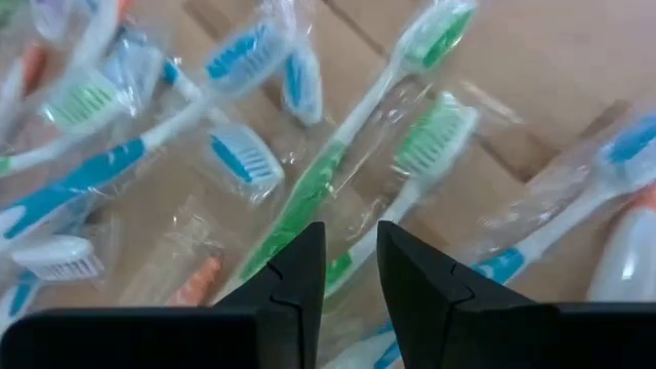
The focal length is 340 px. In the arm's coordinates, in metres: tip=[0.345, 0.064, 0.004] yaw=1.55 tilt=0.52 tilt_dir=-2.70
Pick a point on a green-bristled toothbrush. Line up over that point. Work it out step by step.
Green-bristled toothbrush: pixel (410, 164)
Where the gripper would land: (362, 237)
Gap right in the image ~ 0.017 m
Gap up in the image ~ 0.025 m
Image right, in the arm's axes = (cos(yaw), sin(yaw)) = (cos(1.55), sin(1.55)) = (0.021, 1.000)
Image up, in the arm's axes = (-sin(yaw), cos(yaw)) = (-1.000, 0.021)
Move = gap right * image right + gap up * image up = 0.017 * (0.021, 1.000) + 0.025 * (-1.000, 0.021) = (-0.025, 0.018) m
Goal = tip + move = (0.345, 0.064) + (-0.025, 0.018) = (0.320, 0.082) m
Distance to move = sqrt((-0.025)**2 + 0.018**2) = 0.031 m
Lined up before the move (within 0.02 m)? 0.031 >= 0.02, so no
